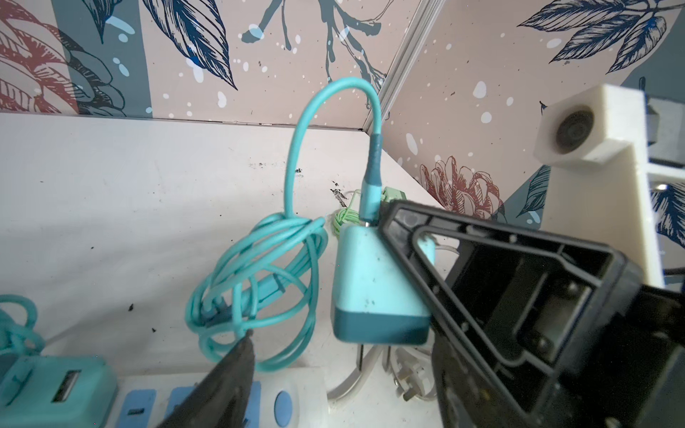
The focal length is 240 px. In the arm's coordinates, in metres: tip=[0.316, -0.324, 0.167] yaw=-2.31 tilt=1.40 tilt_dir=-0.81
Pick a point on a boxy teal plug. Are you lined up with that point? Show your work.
Boxy teal plug: at (373, 282)
Going straight down, the gripper lands at: (341, 345)
Error right in the image ≈ 0.004 m
Error up in the image ≈ 0.015 m
Image right, in the arm's axes = (cos(yaw), sin(yaw)) = (cos(-2.31), sin(-2.31)) = (-0.674, -0.739)
Image up, in the arm's axes = (-sin(yaw), cos(yaw)) = (0.739, -0.674)
Move = error right × image right + error up × image up = 0.004 × (-0.674, -0.739) + 0.015 × (0.739, -0.674) = (0.008, -0.013) m
Goal = tip + move = (0.316, -0.324) + (0.008, -0.013) = (0.324, -0.337) m
Distance to move = √(0.008² + (-0.013)²) = 0.015 m
Lined up (within 0.02 m)? 0.015 < 0.02, so yes
